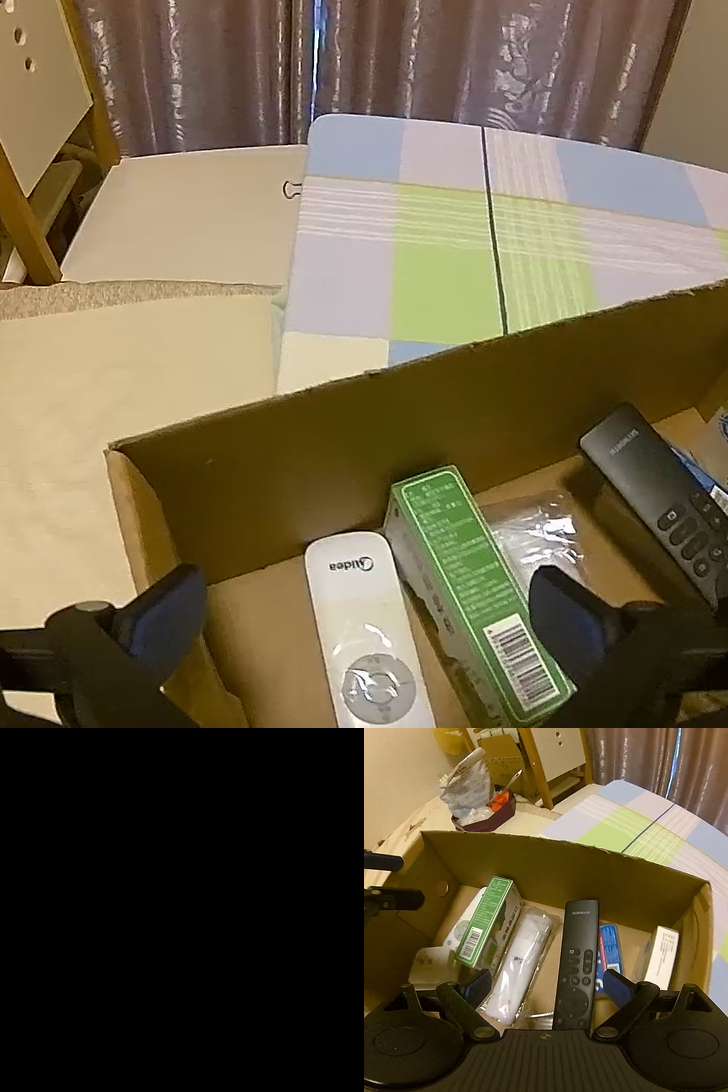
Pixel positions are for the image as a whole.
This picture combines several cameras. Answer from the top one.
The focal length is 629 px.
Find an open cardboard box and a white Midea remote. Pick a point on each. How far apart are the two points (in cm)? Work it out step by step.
Open cardboard box: pixel (467, 400), depth ≈ 24.3 cm
White Midea remote: pixel (370, 644), depth ≈ 26.5 cm
Offset in the image plane ≈ 11.3 cm
Depth offset = 26.5 − 24.3 = 2.2 cm
Total distance = √(offset in the image plane² + depth offset²) = √(11.3² + 2.2²) = 11.5 cm
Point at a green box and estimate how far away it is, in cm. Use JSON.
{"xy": [475, 576], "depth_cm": 24.4}
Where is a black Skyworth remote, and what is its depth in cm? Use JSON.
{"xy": [676, 505], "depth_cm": 27.9}
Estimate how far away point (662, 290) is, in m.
0.440
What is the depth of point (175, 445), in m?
0.191
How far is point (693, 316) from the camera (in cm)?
26.5
